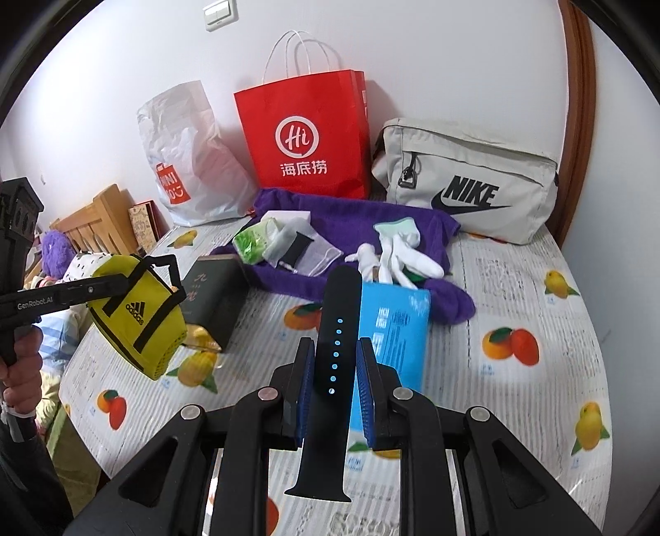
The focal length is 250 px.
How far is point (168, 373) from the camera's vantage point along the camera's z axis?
269 millimetres

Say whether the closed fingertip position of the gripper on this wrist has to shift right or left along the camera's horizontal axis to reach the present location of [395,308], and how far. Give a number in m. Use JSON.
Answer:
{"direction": "right", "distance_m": 0.056}

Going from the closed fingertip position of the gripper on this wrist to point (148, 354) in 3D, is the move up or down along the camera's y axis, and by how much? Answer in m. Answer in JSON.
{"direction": "down", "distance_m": 0.024}

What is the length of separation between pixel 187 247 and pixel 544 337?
25.88 inches

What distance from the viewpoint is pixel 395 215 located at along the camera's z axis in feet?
1.40

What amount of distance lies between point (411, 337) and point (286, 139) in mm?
406

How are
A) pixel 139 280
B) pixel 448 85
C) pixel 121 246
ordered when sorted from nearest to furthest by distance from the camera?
pixel 139 280 → pixel 448 85 → pixel 121 246

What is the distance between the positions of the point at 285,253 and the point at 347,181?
0.630ft

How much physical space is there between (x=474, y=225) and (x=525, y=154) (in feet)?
0.55

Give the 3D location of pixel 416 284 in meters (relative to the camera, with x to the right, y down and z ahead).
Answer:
(0.098, 0.005, 0.300)

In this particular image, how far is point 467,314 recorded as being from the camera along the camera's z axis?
0.28 metres

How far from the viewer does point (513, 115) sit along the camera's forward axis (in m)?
0.36

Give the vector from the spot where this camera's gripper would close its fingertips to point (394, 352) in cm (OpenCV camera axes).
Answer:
(4.8, 2.4, 7.6)

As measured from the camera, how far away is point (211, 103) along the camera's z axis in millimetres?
470

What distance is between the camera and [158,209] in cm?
75.4

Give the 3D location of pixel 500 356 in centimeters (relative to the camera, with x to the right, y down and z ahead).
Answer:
(19.0, 8.8, 23.9)

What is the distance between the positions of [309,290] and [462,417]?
26.9 centimetres

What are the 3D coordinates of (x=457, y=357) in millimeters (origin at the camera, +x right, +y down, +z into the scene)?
(136, 86, 250)

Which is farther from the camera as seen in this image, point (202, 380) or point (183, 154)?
point (183, 154)

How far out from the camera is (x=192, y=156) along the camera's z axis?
1.274 ft

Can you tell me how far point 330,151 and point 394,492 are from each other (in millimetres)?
499

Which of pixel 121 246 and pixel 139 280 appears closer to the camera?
pixel 139 280

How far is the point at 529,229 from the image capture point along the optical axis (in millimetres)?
351

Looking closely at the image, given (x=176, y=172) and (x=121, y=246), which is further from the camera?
(x=121, y=246)

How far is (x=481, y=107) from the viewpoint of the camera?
1.234 feet

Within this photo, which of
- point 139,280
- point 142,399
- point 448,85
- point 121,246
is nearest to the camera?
point 139,280

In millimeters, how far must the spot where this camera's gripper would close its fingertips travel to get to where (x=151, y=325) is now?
157
